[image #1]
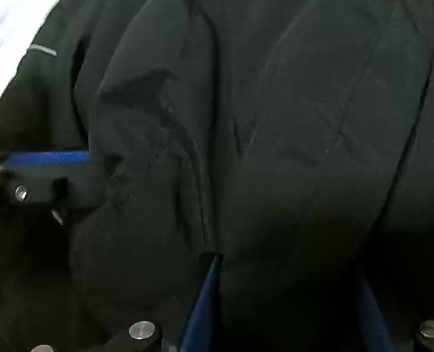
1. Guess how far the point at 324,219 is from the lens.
Estimated at 106 millimetres.
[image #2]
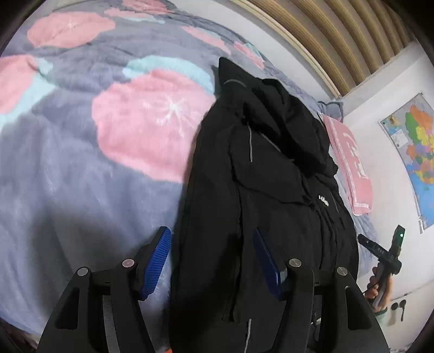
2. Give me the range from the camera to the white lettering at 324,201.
Close to 327 millimetres.
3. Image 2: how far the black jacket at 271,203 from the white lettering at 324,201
Looks like 238 millimetres.
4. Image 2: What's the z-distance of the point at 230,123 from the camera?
I'd say 214 millimetres.
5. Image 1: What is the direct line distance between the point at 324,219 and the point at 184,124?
Close to 69 millimetres.
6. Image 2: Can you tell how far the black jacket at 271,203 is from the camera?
Roughly 184 millimetres from the viewpoint.
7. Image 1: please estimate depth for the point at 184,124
Approximately 143 millimetres.
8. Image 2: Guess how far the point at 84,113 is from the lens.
Close to 124 millimetres.
